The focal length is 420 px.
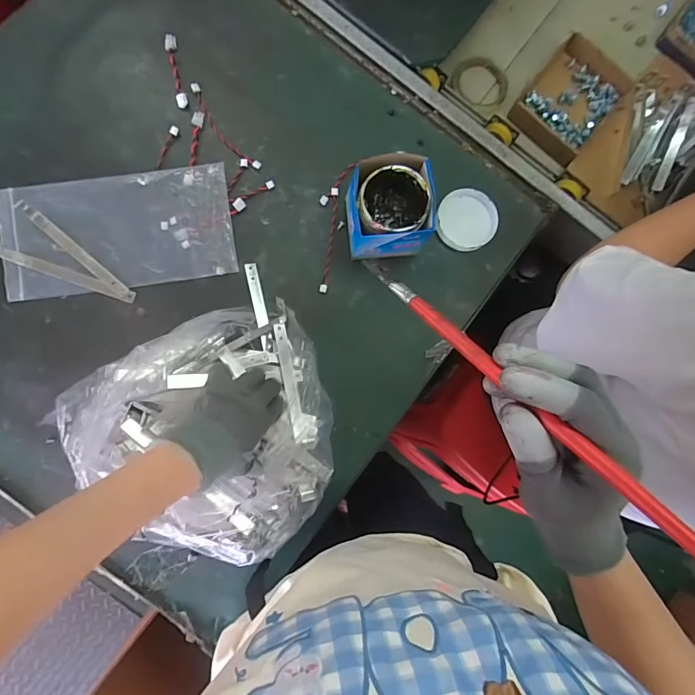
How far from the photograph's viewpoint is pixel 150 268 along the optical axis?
574 millimetres

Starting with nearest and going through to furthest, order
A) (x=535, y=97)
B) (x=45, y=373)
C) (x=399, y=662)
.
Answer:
(x=399, y=662) < (x=45, y=373) < (x=535, y=97)

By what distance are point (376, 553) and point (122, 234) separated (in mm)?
512

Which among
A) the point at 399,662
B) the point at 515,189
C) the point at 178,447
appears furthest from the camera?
the point at 515,189

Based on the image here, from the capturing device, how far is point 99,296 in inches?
22.46

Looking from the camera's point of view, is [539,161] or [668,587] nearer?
[539,161]

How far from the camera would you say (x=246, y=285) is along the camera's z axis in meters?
0.58

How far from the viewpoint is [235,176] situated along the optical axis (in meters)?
0.60

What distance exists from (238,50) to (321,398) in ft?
1.72

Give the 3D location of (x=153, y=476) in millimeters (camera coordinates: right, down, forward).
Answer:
(-160, 106, 349)

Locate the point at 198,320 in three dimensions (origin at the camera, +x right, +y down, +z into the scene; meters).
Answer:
(-0.171, -0.031, 0.486)

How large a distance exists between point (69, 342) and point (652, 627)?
0.68m

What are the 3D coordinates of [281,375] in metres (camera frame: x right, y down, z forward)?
(-0.082, 0.035, 0.526)

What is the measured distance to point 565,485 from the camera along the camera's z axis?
231 millimetres

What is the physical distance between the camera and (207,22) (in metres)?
0.61

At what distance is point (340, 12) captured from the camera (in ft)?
2.05

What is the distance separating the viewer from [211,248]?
575mm

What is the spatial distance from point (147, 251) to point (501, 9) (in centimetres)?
73.8

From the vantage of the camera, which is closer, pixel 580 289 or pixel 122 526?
pixel 122 526

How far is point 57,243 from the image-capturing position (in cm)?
56.6

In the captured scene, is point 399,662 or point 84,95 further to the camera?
point 84,95

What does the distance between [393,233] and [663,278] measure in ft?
0.91

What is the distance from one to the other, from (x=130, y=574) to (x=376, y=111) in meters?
0.72
